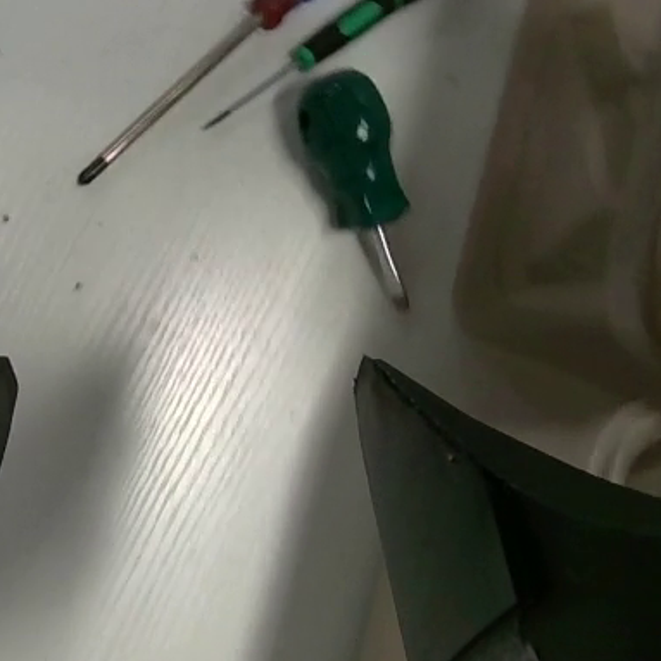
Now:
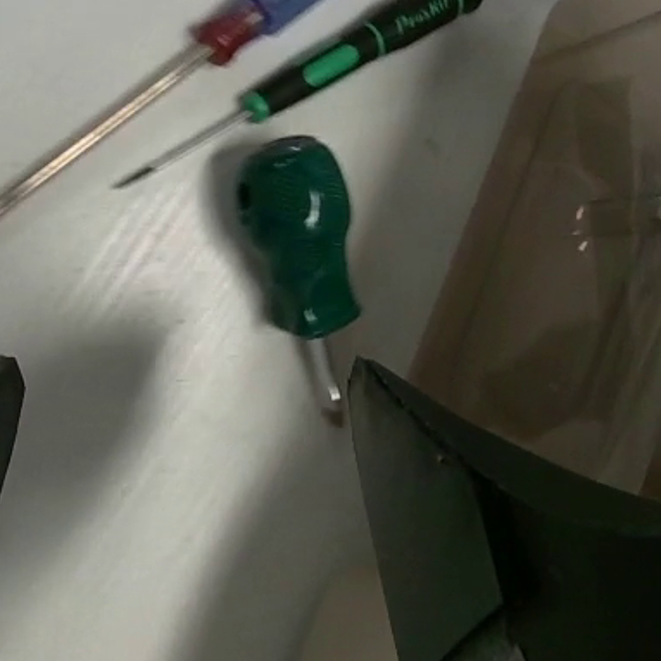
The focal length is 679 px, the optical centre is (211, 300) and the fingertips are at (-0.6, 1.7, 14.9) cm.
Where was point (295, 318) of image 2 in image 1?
[357, 213]
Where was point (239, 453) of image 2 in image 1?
[323, 341]
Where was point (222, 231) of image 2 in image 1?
[289, 157]
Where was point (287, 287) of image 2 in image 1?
[347, 191]
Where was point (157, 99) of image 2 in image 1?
[227, 59]
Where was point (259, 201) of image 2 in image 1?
[317, 121]
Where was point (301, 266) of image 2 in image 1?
[357, 169]
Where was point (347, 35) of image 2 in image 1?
out of view
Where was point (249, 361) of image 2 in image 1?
[323, 262]
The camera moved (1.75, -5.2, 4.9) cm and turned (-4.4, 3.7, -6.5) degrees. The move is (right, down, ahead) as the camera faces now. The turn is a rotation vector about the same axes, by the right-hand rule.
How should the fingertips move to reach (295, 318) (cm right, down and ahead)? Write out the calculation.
Match in image 1: (357, 213)
Lens distortion: small
Corrected for the turn = (357, 213) rotated by (4.4, -3.7, 6.5) degrees = (325, 176)
Disparity in y = 176 − 318 = -142 px
Pixels from centre = 176 − 300 = -124 px
Depth = (focal length × move down − pixels from centre × move ahead) / disparity = (679 × (-5.2) − (-124) × 4.9) / (-142) = (-3530.8 − (-607.6)) / (-142) = -2923.2 / (-142) = 20.6 cm
Right of the camera = (x − centre x) × depth / focal length = (295 − 211) × 20.6 / 679 = 2.5 cm
Down from the camera = (y − centre y) × depth / focal length = (318 − 300) × 20.6 / 679 = 0.5 cm
From the fingertips = (right, down, depth) − fingertips = (2.5, 0.5, 20.6) − (-0.6, 1.7, 14.9) = (3.1, -1.2, 5.7) cm
If I closed now, would that point be between the fingertips? no
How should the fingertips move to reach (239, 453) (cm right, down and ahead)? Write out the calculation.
Match in image 1: (323, 341)
Lens distortion: small
Corrected for the turn = (323, 341) rotated by (4.4, -3.7, 6.5) degrees = (276, 299)
Disparity in y = 299 − 453 = -154 px
Pixels from centre = 299 − 300 = -1 px
Depth = (focal length × move down − pixels from centre × move ahead) / disparity = (679 × (-5.2) − (-1) × 4.9) / (-154) = (-3530.8 − (-4.9)) / (-154) = -3525.9 / (-154) = 22.9 cm
Right of the camera = (x − centre x) × depth / focal length = (239 − 211) × 22.9 / 679 = 0.9 cm
Down from the camera = (y − centre y) × depth / focal length = (453 − 300) × 22.9 / 679 = 5.2 cm
From the fingertips = (right, down, depth) − fingertips = (0.9, 5.2, 22.9) − (-0.6, 1.7, 14.9) = (1.5, 3.5, 8.0) cm
If I closed now, would that point be between the fingertips? no
